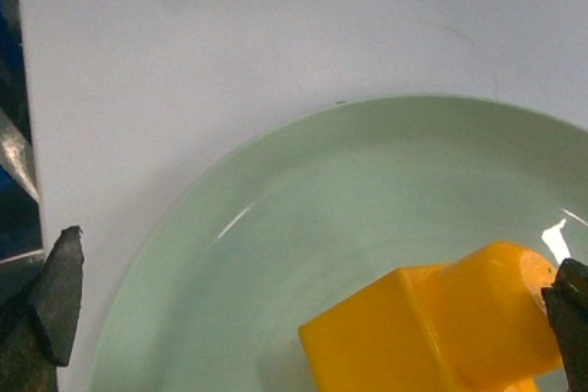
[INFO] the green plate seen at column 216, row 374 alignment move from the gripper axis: 19 mm left, 59 mm down.
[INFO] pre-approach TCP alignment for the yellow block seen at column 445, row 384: 28 mm right, 22 mm down.
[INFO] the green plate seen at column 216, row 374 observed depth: 156 mm.
